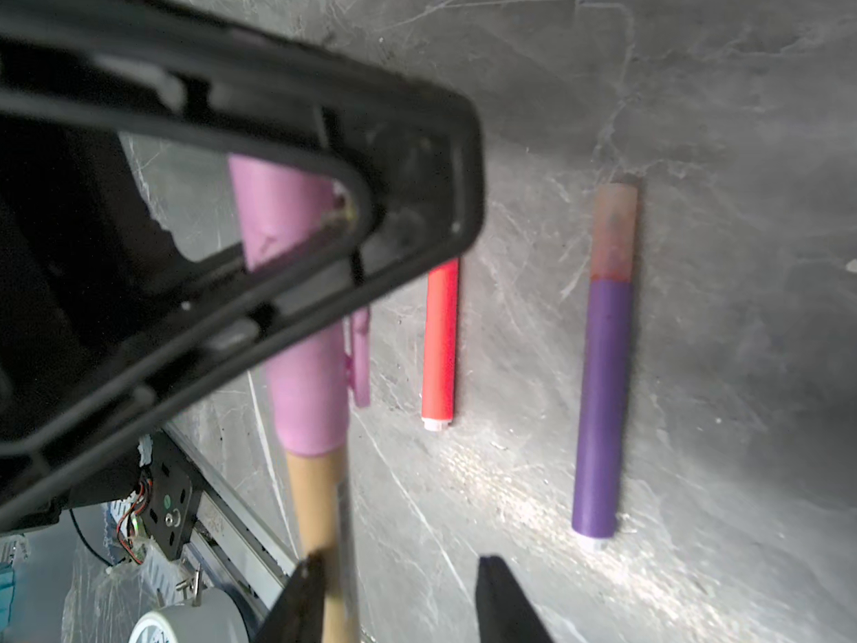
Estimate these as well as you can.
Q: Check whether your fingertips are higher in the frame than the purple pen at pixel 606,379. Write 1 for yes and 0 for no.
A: 0
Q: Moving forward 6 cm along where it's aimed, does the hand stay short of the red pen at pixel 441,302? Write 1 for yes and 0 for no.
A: 1
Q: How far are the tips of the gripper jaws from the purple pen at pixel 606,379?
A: about 12.0 cm
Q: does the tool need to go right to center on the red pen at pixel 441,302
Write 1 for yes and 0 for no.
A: 1
